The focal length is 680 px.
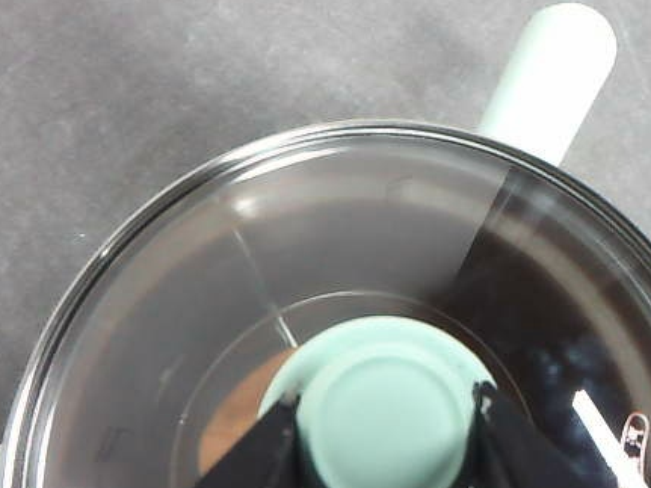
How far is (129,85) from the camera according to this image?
0.355 m

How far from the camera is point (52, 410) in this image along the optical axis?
0.516 ft

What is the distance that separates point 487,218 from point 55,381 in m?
0.112

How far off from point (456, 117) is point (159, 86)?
15.0 centimetres

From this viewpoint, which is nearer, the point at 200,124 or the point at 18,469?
the point at 18,469

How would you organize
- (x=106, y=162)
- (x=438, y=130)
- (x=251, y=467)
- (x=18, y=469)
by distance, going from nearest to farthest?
(x=251, y=467)
(x=18, y=469)
(x=438, y=130)
(x=106, y=162)

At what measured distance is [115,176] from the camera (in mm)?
338

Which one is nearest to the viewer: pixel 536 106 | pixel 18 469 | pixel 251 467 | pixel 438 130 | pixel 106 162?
pixel 251 467

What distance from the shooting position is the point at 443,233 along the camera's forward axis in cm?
18.6

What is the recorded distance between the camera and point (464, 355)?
0.124 m

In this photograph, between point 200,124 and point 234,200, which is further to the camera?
point 200,124

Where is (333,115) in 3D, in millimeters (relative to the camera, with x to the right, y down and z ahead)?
(4, -64, 345)

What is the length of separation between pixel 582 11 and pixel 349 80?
151 millimetres

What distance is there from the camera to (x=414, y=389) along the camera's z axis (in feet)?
0.366

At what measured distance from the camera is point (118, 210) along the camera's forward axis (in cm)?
33.1

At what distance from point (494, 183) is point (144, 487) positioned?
114 millimetres

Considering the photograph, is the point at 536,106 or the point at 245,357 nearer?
the point at 245,357

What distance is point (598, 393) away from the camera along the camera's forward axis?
16.6 centimetres

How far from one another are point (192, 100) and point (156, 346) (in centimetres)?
20.4

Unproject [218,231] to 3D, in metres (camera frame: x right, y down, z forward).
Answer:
(-0.027, -0.003, 0.177)

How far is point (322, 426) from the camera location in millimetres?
110

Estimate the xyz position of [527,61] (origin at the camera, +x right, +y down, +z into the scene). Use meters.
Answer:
(0.064, -0.058, 0.214)

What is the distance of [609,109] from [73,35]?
0.277 meters
